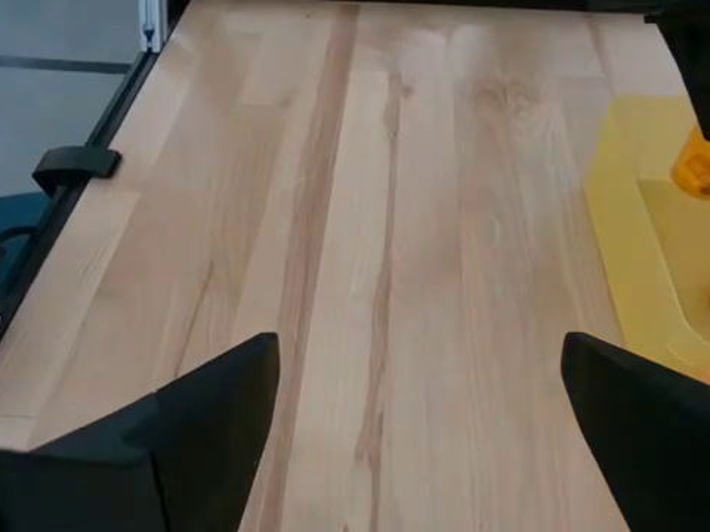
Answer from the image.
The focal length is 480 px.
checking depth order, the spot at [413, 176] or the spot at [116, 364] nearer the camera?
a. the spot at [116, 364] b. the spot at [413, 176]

a. the spot at [116, 364]

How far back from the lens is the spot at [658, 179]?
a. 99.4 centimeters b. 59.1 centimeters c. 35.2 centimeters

c. 35.2 centimeters

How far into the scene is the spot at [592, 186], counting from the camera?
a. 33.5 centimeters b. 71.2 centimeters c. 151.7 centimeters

a. 33.5 centimeters

